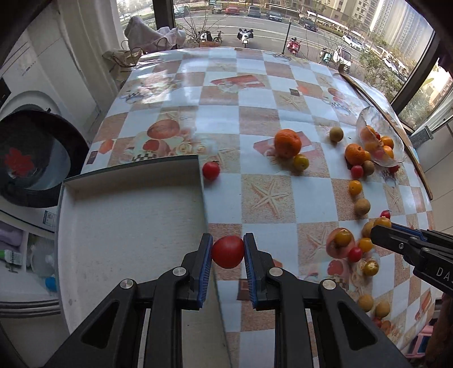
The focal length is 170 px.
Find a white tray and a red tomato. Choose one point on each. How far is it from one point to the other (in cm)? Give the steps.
White tray: pixel (127, 226), depth ≈ 18.2 cm
Red tomato: pixel (228, 251), depth ≈ 10.7 cm
Offset in the image plane ≈ 12.0 cm
Depth offset = 18.2 - 10.7 = 7.5 cm
Distance = sqrt(offset in the image plane^2 + depth offset^2) = sqrt(12.0^2 + 7.5^2) = 14.2 cm
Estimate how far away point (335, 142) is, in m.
0.248
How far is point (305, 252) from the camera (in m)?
0.184
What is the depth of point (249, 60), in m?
0.325
